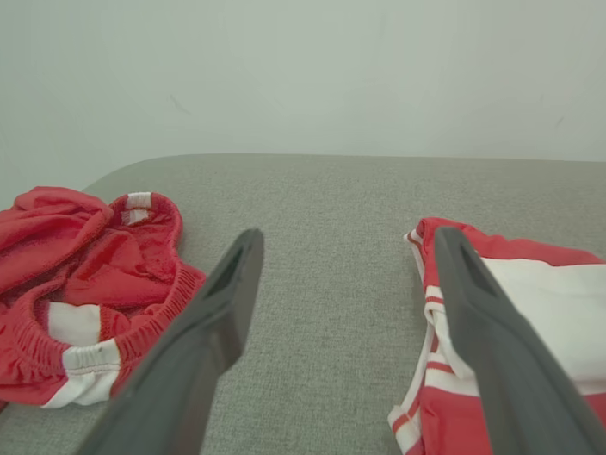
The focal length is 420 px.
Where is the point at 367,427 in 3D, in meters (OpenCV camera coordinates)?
(0.032, 0.098, 0.200)

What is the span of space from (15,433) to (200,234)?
0.177 metres

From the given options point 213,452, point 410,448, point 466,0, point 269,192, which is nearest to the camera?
point 410,448

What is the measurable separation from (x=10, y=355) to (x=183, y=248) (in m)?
0.142

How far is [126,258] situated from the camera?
0.297m

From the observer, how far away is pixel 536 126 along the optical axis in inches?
23.40

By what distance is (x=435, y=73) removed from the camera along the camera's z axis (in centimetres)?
58.6

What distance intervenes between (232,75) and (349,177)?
12.56 inches

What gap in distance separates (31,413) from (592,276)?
0.307 metres

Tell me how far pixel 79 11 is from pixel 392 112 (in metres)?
0.487

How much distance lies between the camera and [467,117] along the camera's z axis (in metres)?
0.607

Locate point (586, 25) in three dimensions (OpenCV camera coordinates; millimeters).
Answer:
(384, -275, 518)

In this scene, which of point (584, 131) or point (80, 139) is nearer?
point (584, 131)

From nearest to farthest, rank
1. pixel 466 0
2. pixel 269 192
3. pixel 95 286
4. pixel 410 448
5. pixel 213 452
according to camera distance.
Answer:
pixel 410 448, pixel 213 452, pixel 95 286, pixel 269 192, pixel 466 0

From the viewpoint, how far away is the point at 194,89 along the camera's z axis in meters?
0.662

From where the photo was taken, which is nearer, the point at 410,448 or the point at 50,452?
the point at 410,448

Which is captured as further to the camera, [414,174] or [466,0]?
[466,0]

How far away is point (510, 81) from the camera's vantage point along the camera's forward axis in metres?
0.572

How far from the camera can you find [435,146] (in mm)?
639

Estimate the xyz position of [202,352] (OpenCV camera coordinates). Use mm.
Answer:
(-18, 22, 76)

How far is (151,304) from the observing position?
0.256 metres

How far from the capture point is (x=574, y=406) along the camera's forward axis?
0.057 meters

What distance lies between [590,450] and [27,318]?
0.798 ft
